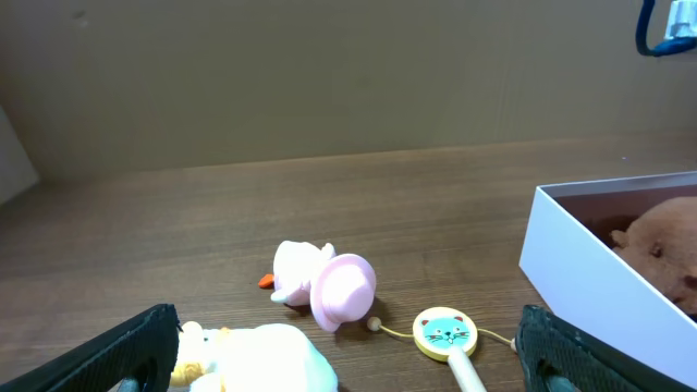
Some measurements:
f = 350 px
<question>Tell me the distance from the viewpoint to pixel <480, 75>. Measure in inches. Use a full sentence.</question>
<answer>In this image, the depth of pixel <480, 75> is roughly 22.2 inches.</answer>
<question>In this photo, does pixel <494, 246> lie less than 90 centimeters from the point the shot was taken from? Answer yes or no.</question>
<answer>Yes.</answer>
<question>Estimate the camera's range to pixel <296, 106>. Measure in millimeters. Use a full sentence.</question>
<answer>Pixel <296, 106> is at a depth of 579 millimeters.</answer>
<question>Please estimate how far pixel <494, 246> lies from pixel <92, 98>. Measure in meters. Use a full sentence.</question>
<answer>Between pixel <494, 246> and pixel <92, 98>, the distance is 0.634 meters.</answer>
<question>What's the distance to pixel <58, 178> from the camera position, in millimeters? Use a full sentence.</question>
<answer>From the viewpoint of this photo, pixel <58, 178> is 629 millimeters away.</answer>
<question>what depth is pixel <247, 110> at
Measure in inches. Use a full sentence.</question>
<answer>The camera is separated from pixel <247, 110> by 22.9 inches.</answer>
